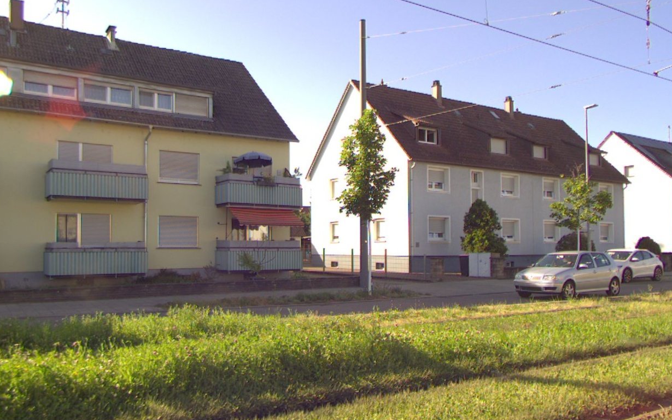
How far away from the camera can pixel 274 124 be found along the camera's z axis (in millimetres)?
26402

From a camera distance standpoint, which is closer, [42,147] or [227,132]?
[42,147]

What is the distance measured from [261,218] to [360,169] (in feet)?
23.3

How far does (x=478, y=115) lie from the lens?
40777 millimetres

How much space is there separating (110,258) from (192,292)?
5.46m

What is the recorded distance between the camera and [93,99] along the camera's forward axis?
21.2 meters

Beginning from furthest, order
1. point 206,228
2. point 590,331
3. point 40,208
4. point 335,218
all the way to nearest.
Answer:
point 335,218, point 206,228, point 40,208, point 590,331

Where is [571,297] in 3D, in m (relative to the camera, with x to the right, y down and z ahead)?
(5.96, 2.17, 14.55)

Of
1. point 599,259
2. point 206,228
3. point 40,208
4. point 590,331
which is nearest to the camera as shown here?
point 590,331

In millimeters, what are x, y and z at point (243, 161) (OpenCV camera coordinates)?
(-4334, -2175, 24677)

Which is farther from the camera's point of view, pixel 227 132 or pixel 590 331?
pixel 227 132

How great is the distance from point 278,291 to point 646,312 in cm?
942

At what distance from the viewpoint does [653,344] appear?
7.72m

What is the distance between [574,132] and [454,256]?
20781 mm

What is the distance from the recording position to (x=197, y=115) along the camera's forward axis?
23.8 meters

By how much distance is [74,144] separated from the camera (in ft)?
67.2

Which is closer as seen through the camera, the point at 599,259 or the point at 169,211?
the point at 599,259

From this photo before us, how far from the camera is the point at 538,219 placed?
38344 millimetres

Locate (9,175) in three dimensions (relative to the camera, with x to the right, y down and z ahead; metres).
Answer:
(-12.25, -1.25, 18.92)

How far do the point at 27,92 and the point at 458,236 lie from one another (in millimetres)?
22217

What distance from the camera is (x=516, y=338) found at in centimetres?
738

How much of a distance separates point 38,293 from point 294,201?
1293 cm

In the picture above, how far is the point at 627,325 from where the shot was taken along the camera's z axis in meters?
9.32
